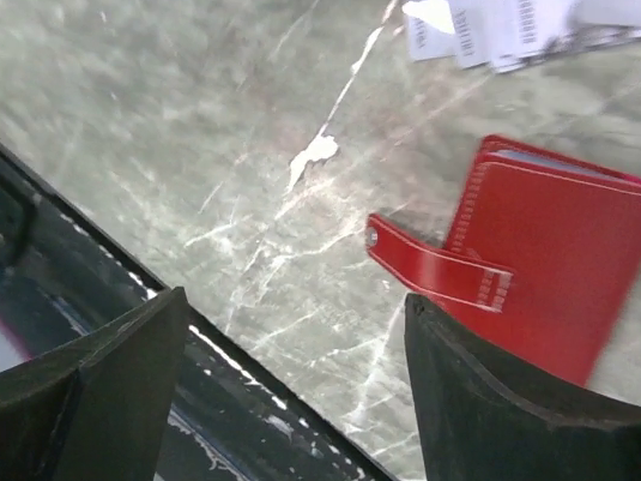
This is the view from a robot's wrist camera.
Is the separation between pixel (29, 170) and the camera under 200 millimetres? True or false?

false

Depth to pixel (193, 338), please.

320 millimetres

Report the depth value at pixel (501, 31).

210 millimetres

